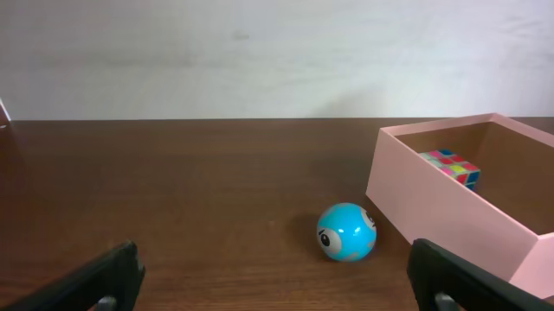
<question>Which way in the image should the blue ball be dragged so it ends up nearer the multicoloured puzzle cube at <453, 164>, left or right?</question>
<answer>right</answer>
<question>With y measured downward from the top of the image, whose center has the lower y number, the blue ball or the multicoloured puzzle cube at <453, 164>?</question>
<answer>the multicoloured puzzle cube</answer>
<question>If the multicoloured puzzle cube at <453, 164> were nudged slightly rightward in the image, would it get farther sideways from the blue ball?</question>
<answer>yes</answer>
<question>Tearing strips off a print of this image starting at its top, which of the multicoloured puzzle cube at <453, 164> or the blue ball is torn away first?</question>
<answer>the multicoloured puzzle cube</answer>
